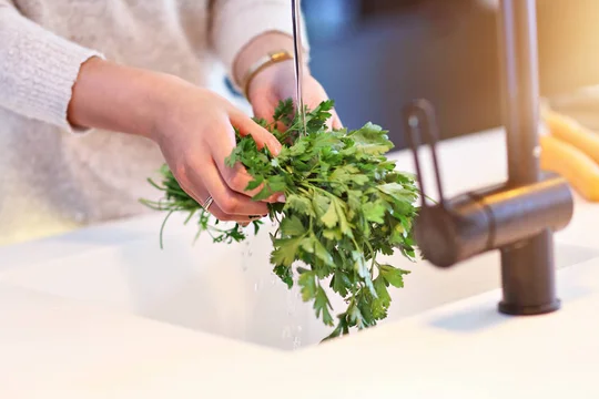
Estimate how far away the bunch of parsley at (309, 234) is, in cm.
117.6
